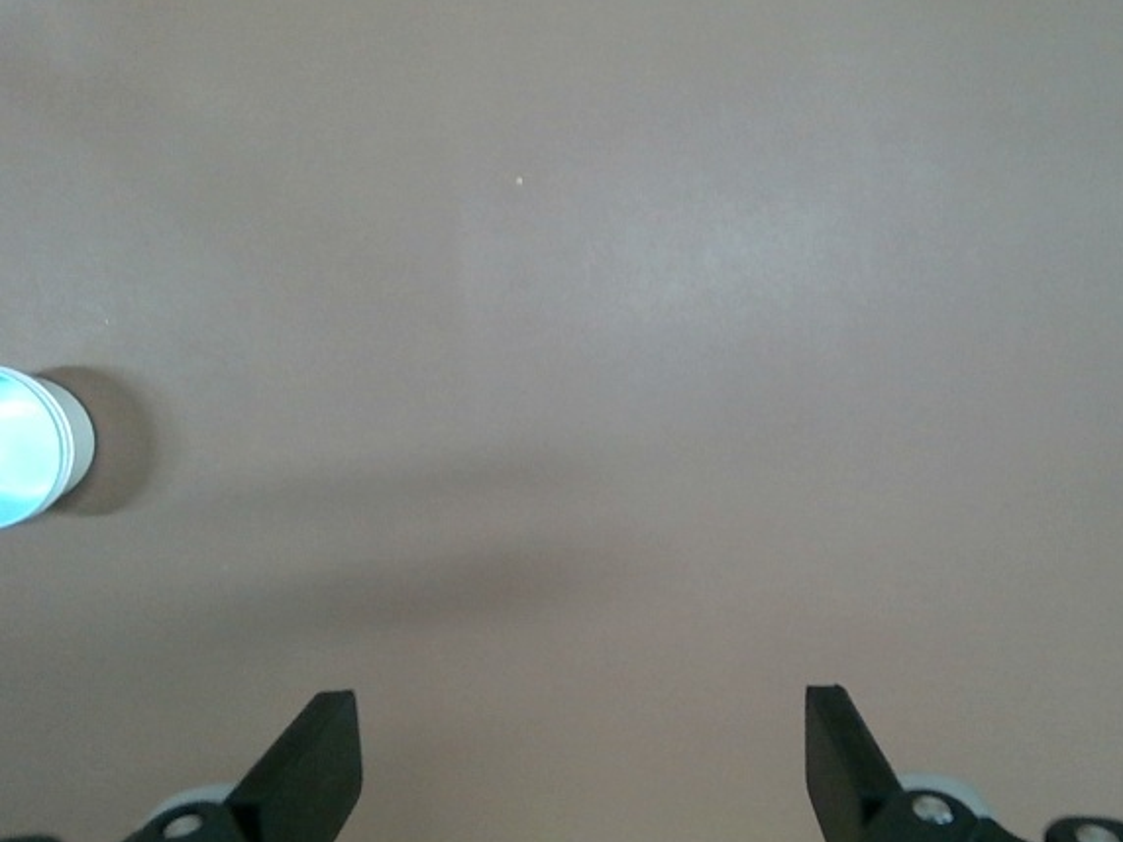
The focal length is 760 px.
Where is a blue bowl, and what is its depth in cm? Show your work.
Position in the image: (22, 452)
Edges: (48, 381), (48, 509)
Size in the image = 509 - 381 = 128 px
Actual size ≈ 9.5 cm
Distance from the camera = focal length · actual size / size in the image = 760 · 9.5 / 128 = 56.4 cm
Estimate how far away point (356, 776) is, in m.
0.152
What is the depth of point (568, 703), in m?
0.652
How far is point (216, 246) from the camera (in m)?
0.597
